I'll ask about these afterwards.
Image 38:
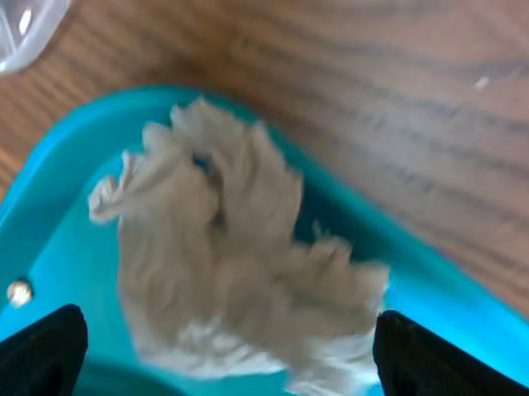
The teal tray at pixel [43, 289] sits 123 millimeters from the camera.
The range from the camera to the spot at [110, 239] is 119 millimeters.
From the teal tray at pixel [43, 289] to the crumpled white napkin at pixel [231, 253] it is 75 millimeters.
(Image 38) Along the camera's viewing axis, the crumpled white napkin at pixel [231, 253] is 103 millimeters out.
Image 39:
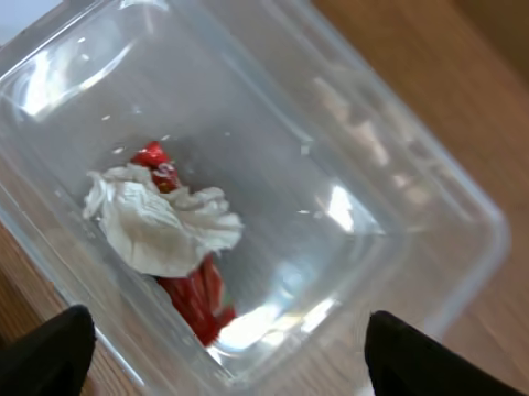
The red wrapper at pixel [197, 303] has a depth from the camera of 230 millimeters.
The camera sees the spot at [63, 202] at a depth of 251 millimeters.
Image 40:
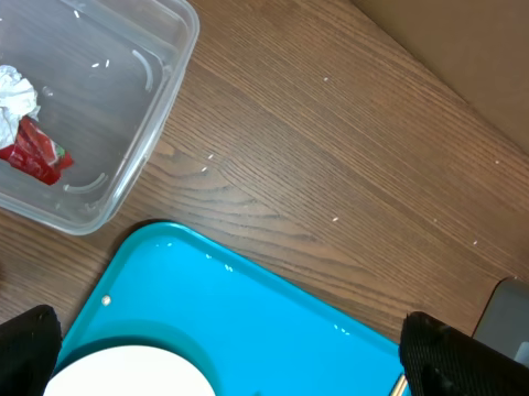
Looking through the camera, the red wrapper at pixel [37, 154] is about 282 millimeters away.
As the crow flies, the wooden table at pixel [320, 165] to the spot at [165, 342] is 252 millimeters.
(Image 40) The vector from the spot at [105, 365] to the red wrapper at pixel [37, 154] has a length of 204 millimeters.
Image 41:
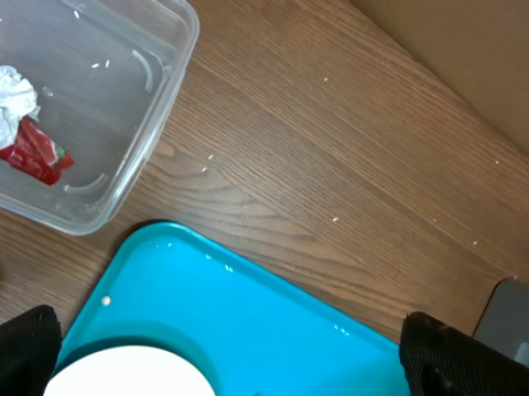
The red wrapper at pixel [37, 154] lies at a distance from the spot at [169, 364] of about 232 millimeters.
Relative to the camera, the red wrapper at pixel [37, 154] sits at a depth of 282 millimeters.
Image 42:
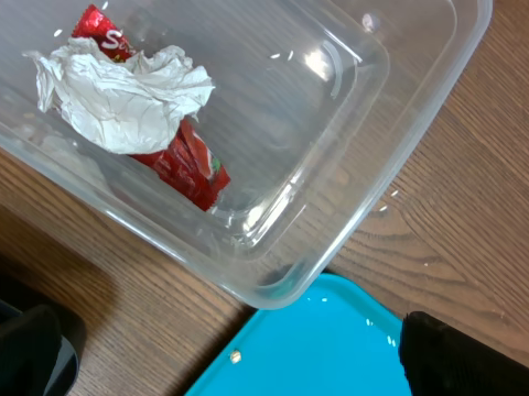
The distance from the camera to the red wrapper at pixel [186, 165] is 224 millimeters.
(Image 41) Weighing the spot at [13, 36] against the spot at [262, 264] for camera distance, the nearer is the spot at [13, 36].
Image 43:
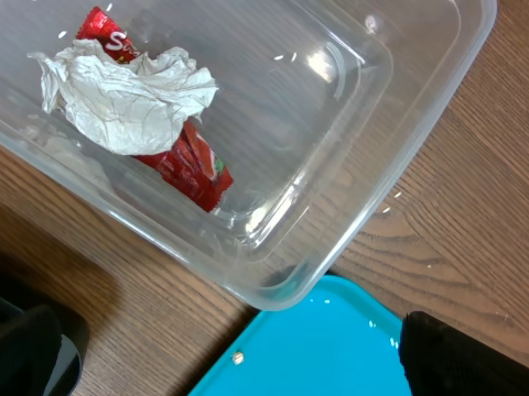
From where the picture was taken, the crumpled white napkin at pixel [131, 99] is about 194 millimeters away.
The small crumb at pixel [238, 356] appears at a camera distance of 268 millimeters.
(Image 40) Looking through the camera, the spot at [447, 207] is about 481 millimeters away.
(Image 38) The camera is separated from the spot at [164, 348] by 103 millimeters.
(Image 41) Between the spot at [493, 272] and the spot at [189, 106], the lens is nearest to the spot at [189, 106].
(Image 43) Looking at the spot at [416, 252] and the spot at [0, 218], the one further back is the spot at [416, 252].
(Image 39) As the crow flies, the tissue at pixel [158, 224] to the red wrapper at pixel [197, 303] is 59 millimeters.
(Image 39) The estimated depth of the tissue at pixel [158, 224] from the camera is 213 millimeters.
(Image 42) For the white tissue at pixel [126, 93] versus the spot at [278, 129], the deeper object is the spot at [278, 129].
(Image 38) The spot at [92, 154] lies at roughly 108 millimeters from the camera.
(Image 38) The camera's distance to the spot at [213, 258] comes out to 101 millimeters.
